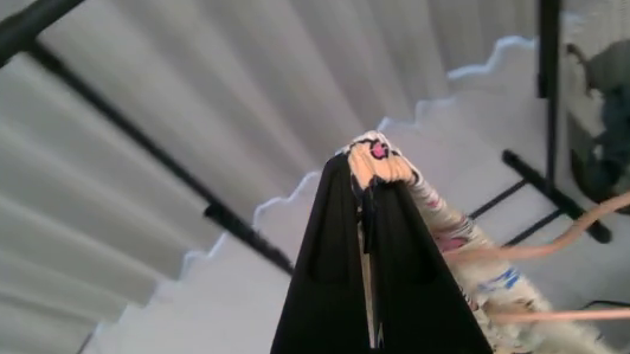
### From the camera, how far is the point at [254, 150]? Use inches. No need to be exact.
56 inches

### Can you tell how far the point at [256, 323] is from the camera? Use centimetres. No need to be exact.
137 centimetres

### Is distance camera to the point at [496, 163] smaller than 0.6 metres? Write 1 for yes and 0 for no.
0

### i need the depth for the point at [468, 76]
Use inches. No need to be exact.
62 inches

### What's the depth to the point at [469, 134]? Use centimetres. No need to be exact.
142 centimetres

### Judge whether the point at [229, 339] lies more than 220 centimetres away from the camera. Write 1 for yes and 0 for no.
0

